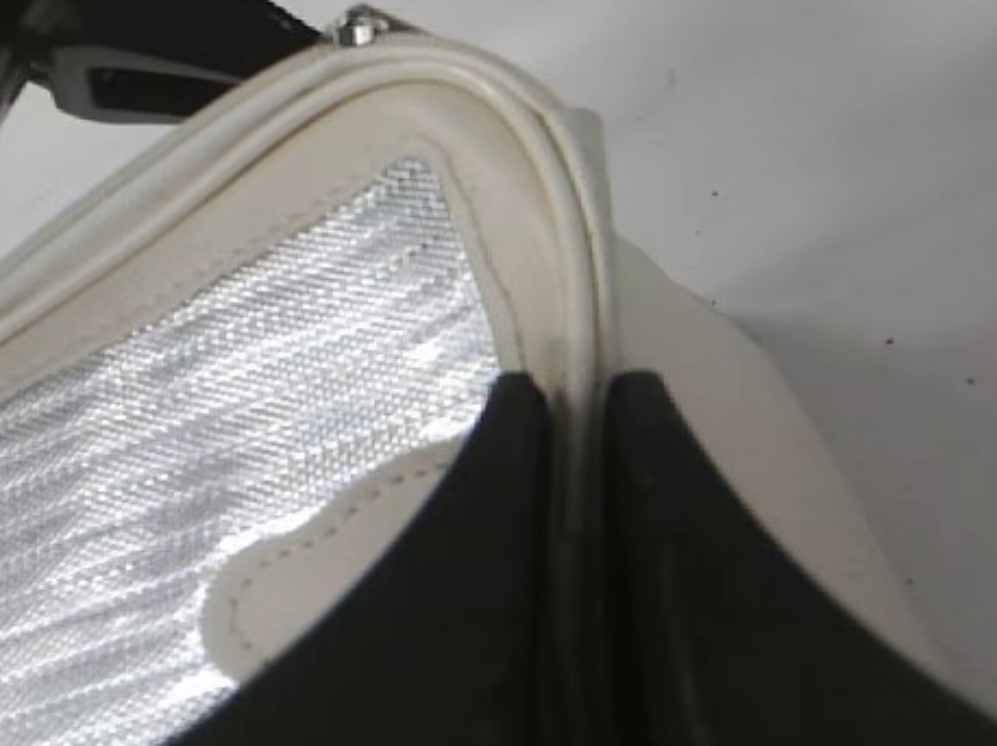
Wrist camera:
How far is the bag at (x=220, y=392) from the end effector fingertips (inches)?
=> Approximately 2.2 inches
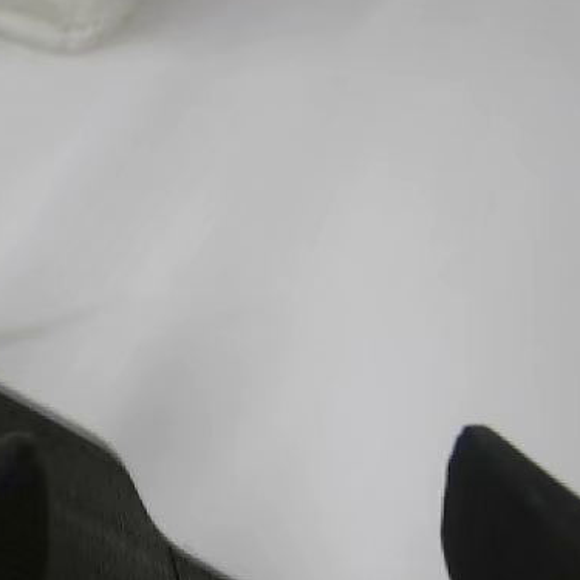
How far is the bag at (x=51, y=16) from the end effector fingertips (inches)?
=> Approximately 15.9 inches
